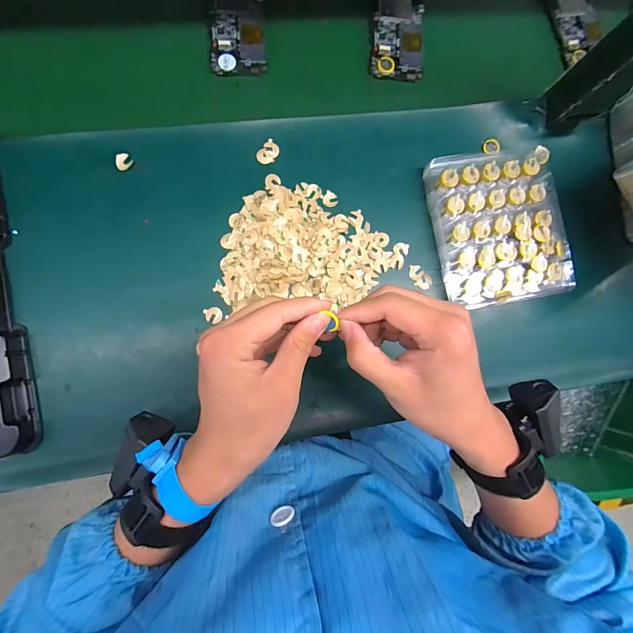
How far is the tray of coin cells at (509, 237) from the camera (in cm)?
40.9
